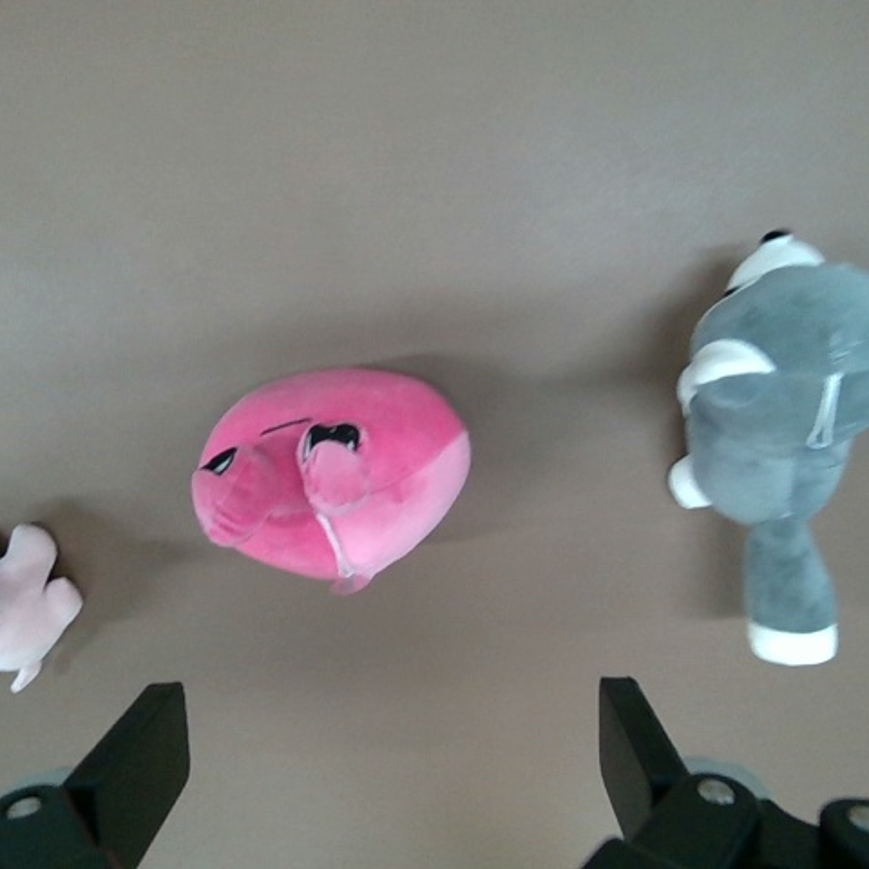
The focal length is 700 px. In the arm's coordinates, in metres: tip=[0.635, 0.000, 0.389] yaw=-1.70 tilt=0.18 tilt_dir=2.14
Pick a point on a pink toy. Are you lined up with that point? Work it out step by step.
Pink toy: at (334, 469)
Where the gripper would land: (491, 398)
Offset right in the image ≈ -0.072 m
Offset up in the image ≈ -0.004 m
Image right, in the arm's axes = (cos(yaw), sin(yaw)) = (cos(-1.70), sin(-1.70)) = (-0.129, -0.992)
Image up, in the arm's axes = (-sin(yaw), cos(yaw)) = (0.992, -0.129)
Move = offset right × image right + offset up × image up = -0.072 × (-0.129, -0.992) + (-0.004) × (0.992, -0.129) = (0.005, 0.072) m
Goal = tip + move = (0.635, 0.000) + (0.005, 0.072) = (0.640, 0.072) m
Distance to move = √(0.005² + 0.072²) = 0.072 m
Lined up (within 0.02 m)? 0.072 ≥ 0.02, so no
